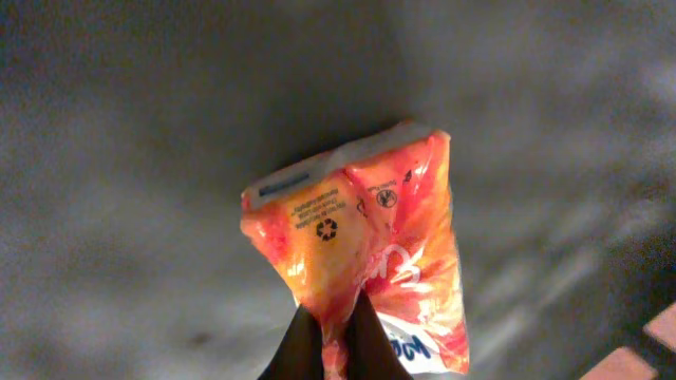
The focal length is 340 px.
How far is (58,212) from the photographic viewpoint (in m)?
0.09

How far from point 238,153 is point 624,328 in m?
0.16

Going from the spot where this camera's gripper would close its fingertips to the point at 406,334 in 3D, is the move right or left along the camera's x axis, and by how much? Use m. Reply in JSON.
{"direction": "right", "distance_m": 0.021}

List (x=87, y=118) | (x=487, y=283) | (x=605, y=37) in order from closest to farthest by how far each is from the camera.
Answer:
(x=87, y=118)
(x=605, y=37)
(x=487, y=283)

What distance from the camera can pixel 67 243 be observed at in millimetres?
91

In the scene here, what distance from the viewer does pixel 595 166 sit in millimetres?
121

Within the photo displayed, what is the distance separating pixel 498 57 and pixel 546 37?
16mm

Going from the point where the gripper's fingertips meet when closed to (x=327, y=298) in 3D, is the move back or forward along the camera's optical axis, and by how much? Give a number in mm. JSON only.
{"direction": "back", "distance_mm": 18}

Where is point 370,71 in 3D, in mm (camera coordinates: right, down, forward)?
(8, -32, 92)

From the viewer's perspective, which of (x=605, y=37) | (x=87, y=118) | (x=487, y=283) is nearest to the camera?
(x=87, y=118)

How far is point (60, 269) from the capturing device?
93mm

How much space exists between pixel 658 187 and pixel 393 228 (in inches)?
4.60

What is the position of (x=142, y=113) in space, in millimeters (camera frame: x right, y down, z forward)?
(-49, -19, 84)

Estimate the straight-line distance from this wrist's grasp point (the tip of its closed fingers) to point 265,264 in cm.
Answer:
2.7

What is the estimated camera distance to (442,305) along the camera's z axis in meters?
0.10

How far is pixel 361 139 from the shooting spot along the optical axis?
3.74 inches

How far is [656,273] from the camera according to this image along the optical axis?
139mm

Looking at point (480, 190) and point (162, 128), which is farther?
point (480, 190)

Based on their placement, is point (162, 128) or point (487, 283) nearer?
point (162, 128)

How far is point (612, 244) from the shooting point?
0.451 ft

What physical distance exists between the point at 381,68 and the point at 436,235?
0.159ft

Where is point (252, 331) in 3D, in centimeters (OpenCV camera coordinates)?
(-2.9, 4.7, 11.3)

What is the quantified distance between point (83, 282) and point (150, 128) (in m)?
0.05

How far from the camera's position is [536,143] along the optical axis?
4.42 inches

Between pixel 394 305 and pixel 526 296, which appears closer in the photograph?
pixel 394 305

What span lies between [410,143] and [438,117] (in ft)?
0.06

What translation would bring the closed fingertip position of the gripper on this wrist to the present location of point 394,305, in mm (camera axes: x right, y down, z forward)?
(17, -1, 2)
